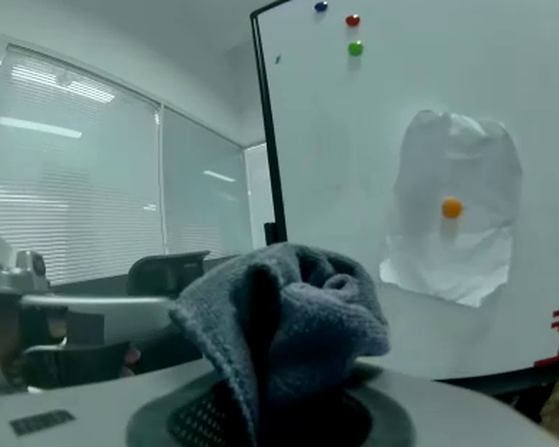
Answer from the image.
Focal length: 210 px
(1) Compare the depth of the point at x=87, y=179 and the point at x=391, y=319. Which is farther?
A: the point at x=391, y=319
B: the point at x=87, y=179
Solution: B
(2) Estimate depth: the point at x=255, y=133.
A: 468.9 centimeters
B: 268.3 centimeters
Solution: B
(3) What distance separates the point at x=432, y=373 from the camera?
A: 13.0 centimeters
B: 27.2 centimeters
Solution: B
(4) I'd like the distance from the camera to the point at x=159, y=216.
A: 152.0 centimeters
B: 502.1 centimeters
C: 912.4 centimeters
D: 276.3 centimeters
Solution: A
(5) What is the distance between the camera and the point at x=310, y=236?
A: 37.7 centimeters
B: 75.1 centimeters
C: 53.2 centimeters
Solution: A
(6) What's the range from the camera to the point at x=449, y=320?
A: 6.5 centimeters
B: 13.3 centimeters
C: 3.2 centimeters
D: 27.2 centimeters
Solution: D
